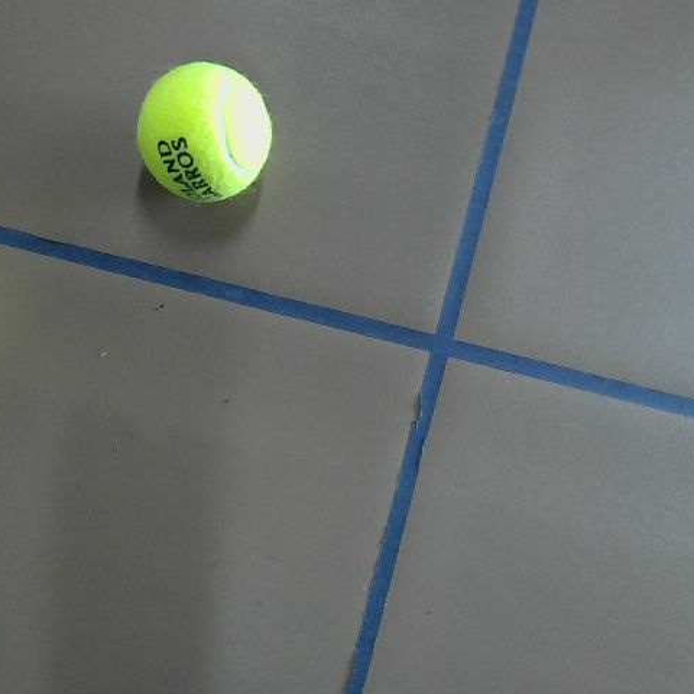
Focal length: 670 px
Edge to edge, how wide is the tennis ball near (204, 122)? 6.5 cm
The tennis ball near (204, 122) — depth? 31.3 cm
